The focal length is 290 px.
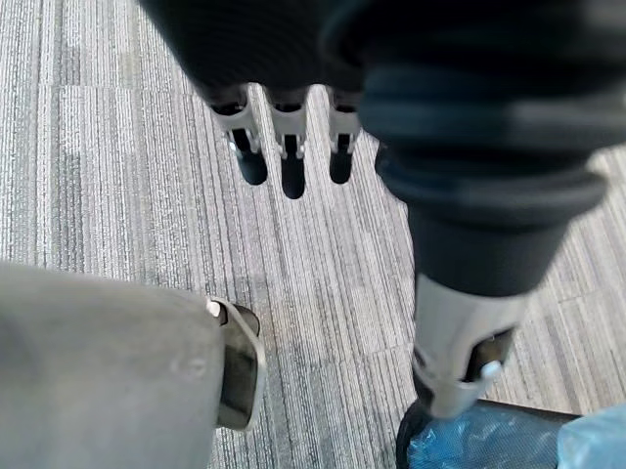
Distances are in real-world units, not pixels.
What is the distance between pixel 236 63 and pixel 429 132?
0.163 ft

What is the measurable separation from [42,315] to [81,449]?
33mm

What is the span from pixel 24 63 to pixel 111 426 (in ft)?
1.848

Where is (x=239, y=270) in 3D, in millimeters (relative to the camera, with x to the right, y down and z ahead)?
(-119, 39, 426)

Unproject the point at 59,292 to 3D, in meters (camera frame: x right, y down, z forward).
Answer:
(-0.070, 0.013, 0.079)

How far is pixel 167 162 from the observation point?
43.1 cm

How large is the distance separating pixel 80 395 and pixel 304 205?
0.435 m

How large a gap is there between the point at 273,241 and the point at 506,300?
1.351ft

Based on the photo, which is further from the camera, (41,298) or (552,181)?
(41,298)

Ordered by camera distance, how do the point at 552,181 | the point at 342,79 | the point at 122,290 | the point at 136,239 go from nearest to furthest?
the point at 552,181, the point at 342,79, the point at 122,290, the point at 136,239

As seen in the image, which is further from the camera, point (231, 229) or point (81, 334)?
point (231, 229)

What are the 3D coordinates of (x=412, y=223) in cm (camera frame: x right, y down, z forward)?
(1.8, -0.4, 5.9)

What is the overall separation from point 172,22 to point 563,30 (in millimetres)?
69

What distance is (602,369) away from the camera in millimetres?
671

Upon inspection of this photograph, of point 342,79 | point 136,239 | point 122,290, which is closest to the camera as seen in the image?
point 342,79

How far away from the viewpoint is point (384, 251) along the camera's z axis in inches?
20.68

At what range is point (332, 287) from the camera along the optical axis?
0.471 meters

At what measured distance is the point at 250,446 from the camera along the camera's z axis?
382mm

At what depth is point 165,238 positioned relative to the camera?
0.406 meters

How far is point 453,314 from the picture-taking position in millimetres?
65

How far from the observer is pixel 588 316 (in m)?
0.701

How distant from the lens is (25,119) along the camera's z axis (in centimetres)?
38.2

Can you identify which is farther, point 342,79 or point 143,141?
point 143,141
